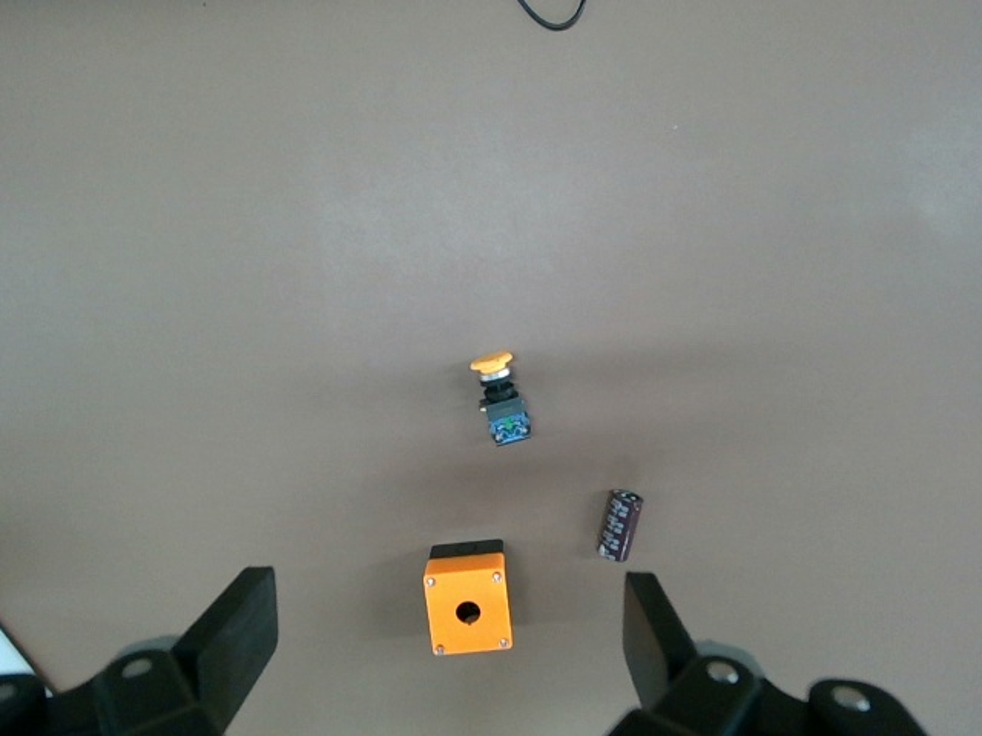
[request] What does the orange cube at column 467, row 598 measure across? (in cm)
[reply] Around 7.5 centimetres
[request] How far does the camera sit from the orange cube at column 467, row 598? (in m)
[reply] Around 0.523 metres
